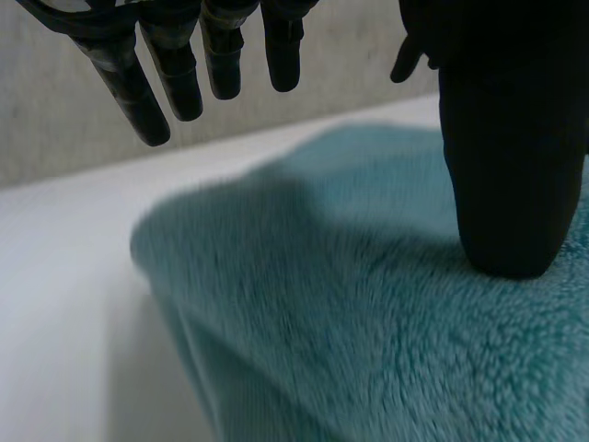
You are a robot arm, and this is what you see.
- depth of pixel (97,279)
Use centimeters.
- 36.2 centimeters
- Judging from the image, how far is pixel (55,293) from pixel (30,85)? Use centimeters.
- 33.3 centimeters
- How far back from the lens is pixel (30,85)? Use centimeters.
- 49.8 centimeters
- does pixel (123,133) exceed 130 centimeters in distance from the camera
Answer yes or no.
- no
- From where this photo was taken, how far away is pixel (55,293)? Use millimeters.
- 344 millimeters
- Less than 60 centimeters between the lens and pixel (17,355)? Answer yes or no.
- yes
